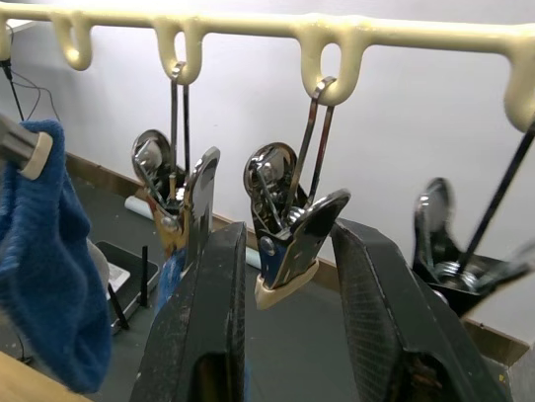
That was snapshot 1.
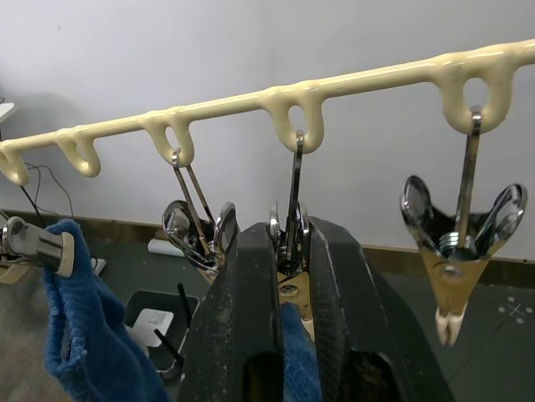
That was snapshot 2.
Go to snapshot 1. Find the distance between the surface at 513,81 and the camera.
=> Around 105 millimetres.
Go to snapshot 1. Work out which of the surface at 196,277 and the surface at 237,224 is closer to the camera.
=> The surface at 196,277.
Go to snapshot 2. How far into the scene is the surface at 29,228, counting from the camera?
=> Around 153 millimetres.
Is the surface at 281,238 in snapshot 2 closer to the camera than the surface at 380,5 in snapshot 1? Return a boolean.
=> True
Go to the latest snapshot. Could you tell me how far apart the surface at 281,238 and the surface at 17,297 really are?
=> Around 177 millimetres.
